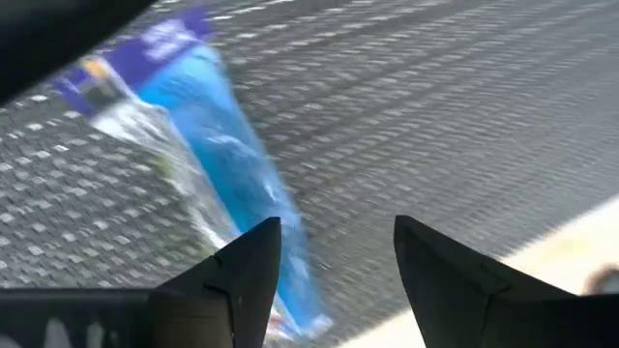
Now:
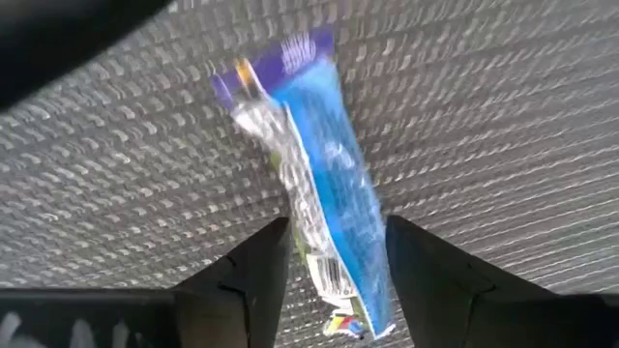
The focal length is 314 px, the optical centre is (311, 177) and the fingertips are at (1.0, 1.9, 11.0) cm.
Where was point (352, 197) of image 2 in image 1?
[257, 192]
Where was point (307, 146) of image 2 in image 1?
[194, 144]
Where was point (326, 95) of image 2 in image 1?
[209, 83]
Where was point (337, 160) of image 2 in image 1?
[234, 156]
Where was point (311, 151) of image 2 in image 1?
[201, 149]
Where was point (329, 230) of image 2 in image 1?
[236, 230]
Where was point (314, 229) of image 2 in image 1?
[220, 231]
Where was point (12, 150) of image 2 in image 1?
out of view
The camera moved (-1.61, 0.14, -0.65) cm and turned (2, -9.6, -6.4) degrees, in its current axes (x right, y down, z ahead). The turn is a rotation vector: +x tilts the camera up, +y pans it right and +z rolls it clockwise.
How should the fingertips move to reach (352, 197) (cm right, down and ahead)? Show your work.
In image 1: (257, 192)
Lens distortion: small
Without the rotation = (257, 192) rotated by (-2, 9.6, 6.4) degrees = (308, 200)
Parallax in x = 308 - 352 = -44 px
Pixels from centre = 308 - 311 = -3 px
Depth = (focal length × move right - pixels from centre × move ahead) / parallax = (314 × (-1.61) - (-3) × (-0.65)) / (-44) = (-505.54 - 1.95) / (-44) = -507.49 / (-44) = 11.5 cm
Right of the camera = (x - centre x) × depth / focal length = (352 - 311) × 11.5 / 314 = 1.5 cm
Down from the camera = (y - centre y) × depth / focal length = (197 - 177) × 11.5 / 314 = 0.7 cm
Offset = (right, down, depth) - fingertips = (1.5, 0.7, 11.5) - (1.0, 1.9, 11.0) = (0.5, -1.2, 0.5) cm
Between the fingers? maybe
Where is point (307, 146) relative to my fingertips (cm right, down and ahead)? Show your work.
In image 1: (194, 144)
Lens distortion: small
Without the rotation = (194, 144) rotated by (-2, 9.6, 6.4) degrees = (255, 147)
Parallax in x = 255 - 307 = -52 px
Pixels from centre = 255 - 311 = -56 px
Depth = (focal length × move right - pixels from centre × move ahead) / parallax = (314 × (-1.61) - (-56) × (-0.65)) / (-52) = (-505.54 - 36.4) / (-52) = -541.94 / (-52) = 10.4 cm
Right of the camera = (x - centre x) × depth / focal length = (307 - 311) × 10.4 / 314 = -0.1 cm
Down from the camera = (y - centre y) × depth / focal length = (146 - 177) × 10.4 / 314 = -1.0 cm
Offset = (right, down, depth) - fingertips = (-0.1, -1.0, 10.4) - (1.0, 1.9, 11.0) = (-1.1, -2.9, -0.6) cm
Between the fingers? no
